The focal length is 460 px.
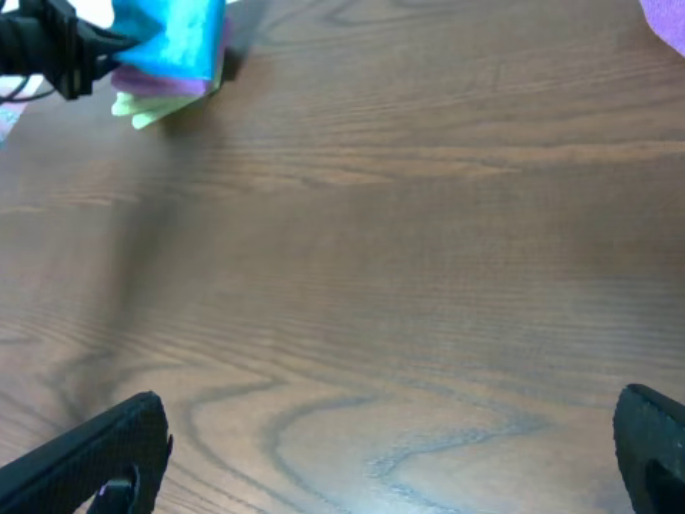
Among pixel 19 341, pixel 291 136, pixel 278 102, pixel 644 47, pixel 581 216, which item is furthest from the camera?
pixel 19 341

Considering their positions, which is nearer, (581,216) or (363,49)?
(581,216)

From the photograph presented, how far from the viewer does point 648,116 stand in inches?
12.11

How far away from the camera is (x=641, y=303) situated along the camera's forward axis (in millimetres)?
262

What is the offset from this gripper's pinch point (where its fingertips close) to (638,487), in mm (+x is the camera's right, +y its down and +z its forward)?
(47, 9, -13)

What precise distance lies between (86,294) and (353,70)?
0.398 metres

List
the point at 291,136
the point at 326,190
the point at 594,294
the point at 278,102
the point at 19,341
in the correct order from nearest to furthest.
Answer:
1. the point at 594,294
2. the point at 326,190
3. the point at 291,136
4. the point at 278,102
5. the point at 19,341

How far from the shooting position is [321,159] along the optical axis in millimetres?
457

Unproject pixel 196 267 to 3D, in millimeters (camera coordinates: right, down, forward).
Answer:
(-147, 11, 483)

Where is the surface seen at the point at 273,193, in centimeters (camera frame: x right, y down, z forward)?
(-6.8, -6.4, 47.1)

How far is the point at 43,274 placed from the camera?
0.629 meters

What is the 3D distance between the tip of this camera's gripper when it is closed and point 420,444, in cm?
22.3

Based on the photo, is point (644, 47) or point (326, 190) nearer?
point (644, 47)

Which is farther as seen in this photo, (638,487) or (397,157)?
(397,157)

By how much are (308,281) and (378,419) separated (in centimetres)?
13.3

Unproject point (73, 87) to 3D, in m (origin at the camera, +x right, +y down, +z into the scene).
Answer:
(-0.306, -0.193, 0.551)

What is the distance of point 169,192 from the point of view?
0.568m

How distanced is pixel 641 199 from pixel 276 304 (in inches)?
11.45

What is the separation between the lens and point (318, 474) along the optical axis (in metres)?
0.322

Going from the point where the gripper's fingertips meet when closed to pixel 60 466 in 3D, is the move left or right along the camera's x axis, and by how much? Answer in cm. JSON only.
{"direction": "left", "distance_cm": 4.8}

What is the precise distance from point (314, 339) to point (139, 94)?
18.05 inches

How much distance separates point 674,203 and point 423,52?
0.277 m

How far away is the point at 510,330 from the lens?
29.5 centimetres

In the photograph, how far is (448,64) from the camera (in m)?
0.426

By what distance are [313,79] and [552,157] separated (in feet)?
0.970

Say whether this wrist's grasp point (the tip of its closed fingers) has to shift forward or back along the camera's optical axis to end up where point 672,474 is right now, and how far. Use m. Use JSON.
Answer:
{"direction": "back", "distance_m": 0.022}

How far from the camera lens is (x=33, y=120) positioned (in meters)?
0.894
